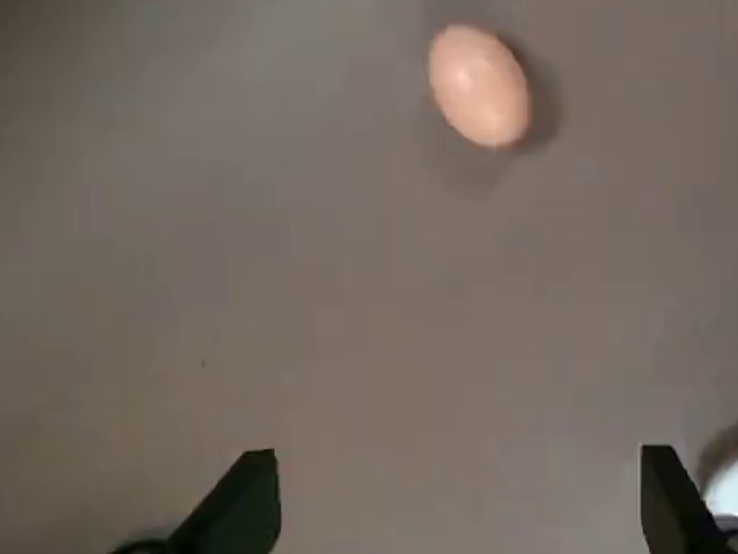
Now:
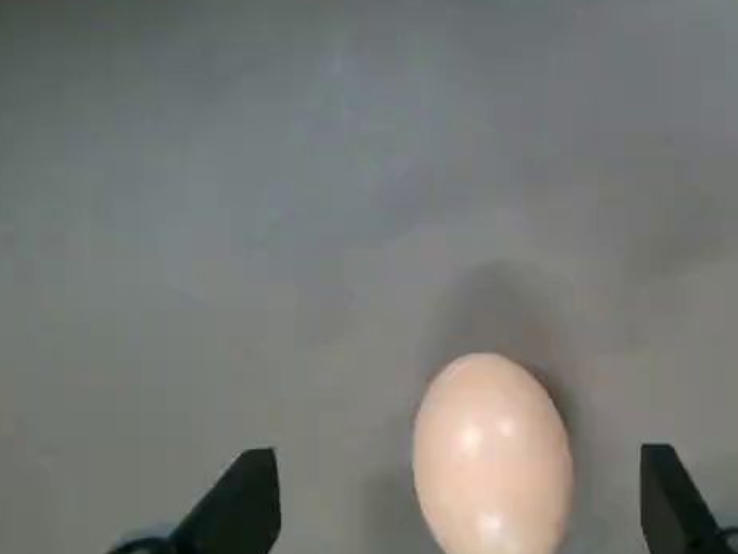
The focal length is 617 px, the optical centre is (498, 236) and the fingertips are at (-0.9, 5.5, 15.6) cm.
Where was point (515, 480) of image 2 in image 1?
[496, 94]
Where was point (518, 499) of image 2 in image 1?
[501, 102]
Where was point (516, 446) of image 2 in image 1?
[495, 77]
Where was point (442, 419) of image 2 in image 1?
[446, 71]
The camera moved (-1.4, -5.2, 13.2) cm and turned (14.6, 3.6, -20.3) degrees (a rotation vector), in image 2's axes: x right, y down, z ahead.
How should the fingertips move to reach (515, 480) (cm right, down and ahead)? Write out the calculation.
Same point in image 1: (496, 94)
Lens distortion: small
With the camera's turn undone = (496, 94) rotated by (-14.6, -3.6, 20.3) degrees = (479, 252)
Disparity in y = 252 − 480 = -228 px
Pixels from centre = 252 − 236 = 16 px
Depth = (focal length × move down − pixels from centre × move ahead) ÷ disparity = (617 × (-5.2) − 16 × 13.2) ÷ (-228) = (-3208.4 − 211.2) ÷ (-228) = -3419.6 ÷ (-228) = 15.0 cm
Right of the camera = (x − centre x) × depth ÷ focal length = (515 − 498) × 15.0 ÷ 617 = 0.4 cm
Down from the camera = (y − centre y) × depth ÷ focal length = (480 − 236) × 15.0 ÷ 617 = 5.9 cm
Offset = (right, down, depth) − fingertips = (0.4, 5.9, 15.0) − (-0.9, 5.5, 15.6) = (1.3, 0.4, -0.6) cm
Between the fingers? yes
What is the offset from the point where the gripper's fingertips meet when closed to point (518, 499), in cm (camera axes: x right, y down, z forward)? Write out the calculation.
Same point in image 1: (501, 102)
Lens distortion: small
With the camera's turn undone = (501, 102) rotated by (-14.6, -3.6, 20.3) degrees = (481, 260)
Disparity in y = 260 − 499 = -239 px
Pixels from centre = 260 − 236 = 24 px
Depth = (focal length × move down − pixels from centre × move ahead) ÷ disparity = (617 × (-5.2) − 24 × 13.2) ÷ (-239) = (-3208.4 − 316.8) ÷ (-239) = -3525.2 ÷ (-239) = 14.7 cm
Right of the camera = (x − centre x) × depth ÷ focal length = (518 − 498) × 14.7 ÷ 617 = 0.5 cm
Down from the camera = (y − centre y) × depth ÷ focal length = (499 − 236) × 14.7 ÷ 617 = 6.3 cm
Offset = (right, down, depth) − fingertips = (0.5, 6.3, 14.7) − (-0.9, 5.5, 15.6) = (1.4, 0.8, -0.9) cm
Between the fingers? yes
